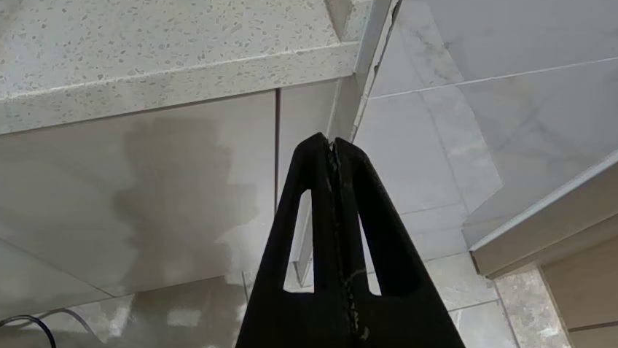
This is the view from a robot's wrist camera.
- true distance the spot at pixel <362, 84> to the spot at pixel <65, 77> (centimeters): 20
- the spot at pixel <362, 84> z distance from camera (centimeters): 33
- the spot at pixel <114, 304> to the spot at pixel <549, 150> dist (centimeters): 87
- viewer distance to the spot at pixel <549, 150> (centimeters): 54
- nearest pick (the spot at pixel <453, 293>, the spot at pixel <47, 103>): spot at pixel <47, 103>
